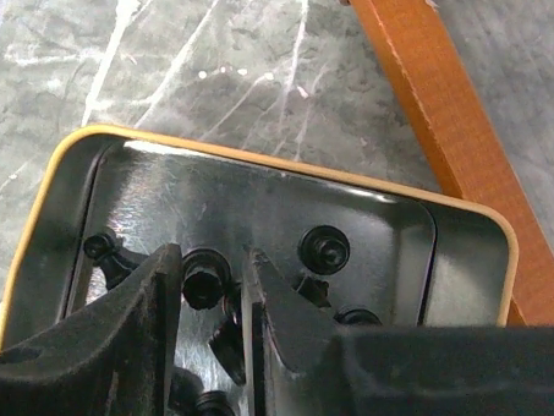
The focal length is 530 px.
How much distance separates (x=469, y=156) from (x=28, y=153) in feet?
0.451

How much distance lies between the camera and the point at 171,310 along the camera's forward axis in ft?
0.423

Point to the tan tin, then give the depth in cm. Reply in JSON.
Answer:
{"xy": [254, 200], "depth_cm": 17.4}

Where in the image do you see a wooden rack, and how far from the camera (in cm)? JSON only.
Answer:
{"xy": [437, 108], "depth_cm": 15.5}

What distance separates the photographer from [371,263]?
0.179m

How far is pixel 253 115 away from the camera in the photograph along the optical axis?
0.575ft

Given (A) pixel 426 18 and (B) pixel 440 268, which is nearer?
(A) pixel 426 18

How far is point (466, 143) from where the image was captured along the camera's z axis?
6.22 inches

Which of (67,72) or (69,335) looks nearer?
(69,335)

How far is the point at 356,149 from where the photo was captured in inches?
7.07

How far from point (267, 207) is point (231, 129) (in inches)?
1.12

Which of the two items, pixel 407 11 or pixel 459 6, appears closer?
pixel 407 11

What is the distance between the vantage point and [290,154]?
17.8 centimetres

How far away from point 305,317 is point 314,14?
11.9 cm

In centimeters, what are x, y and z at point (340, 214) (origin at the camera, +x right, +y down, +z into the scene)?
(2.0, 0.2, 17.7)

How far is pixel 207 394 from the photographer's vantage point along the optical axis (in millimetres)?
173

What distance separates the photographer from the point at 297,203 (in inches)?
6.89

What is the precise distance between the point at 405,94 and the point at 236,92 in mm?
54

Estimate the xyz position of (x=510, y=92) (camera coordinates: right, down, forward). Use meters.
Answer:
(0.078, -0.039, 0.183)
